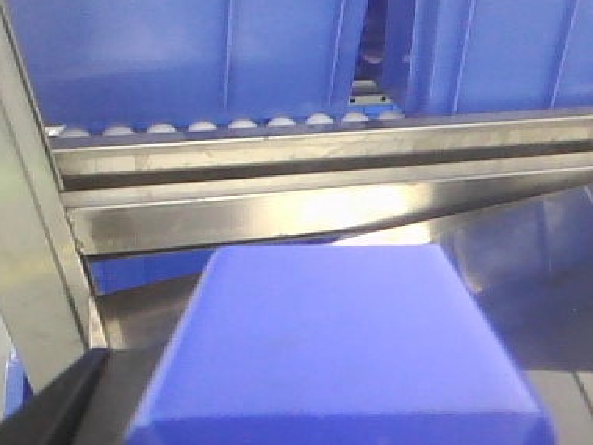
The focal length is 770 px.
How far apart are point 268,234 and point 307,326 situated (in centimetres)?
50.4

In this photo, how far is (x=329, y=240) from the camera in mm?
619

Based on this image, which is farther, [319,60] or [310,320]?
[319,60]

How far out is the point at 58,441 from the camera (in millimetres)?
90

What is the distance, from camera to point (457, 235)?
0.609 meters

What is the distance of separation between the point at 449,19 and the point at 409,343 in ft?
1.890

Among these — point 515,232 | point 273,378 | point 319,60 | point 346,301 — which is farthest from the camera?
point 319,60

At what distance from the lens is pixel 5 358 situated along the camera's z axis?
1.570 metres

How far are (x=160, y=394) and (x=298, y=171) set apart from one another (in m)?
0.548

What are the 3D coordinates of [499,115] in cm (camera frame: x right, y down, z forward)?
(17.7, -9.3, 67.4)

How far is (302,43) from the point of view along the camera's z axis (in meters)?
0.659

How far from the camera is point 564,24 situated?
2.157 ft

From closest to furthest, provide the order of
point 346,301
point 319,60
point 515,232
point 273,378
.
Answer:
1. point 273,378
2. point 346,301
3. point 515,232
4. point 319,60

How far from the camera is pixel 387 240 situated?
608 millimetres

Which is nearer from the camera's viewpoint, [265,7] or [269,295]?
[269,295]

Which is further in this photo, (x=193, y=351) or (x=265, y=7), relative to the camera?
(x=265, y=7)

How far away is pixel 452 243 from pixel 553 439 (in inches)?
20.90

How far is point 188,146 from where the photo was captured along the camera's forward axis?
59.0 cm

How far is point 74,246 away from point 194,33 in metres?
0.197

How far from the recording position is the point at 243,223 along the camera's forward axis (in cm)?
58.9

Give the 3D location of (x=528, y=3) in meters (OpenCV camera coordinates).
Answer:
(0.189, -0.179, 0.638)

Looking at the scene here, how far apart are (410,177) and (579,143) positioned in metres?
0.175

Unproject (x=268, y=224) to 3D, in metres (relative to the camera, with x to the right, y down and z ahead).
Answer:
(-0.022, 0.002, 0.596)
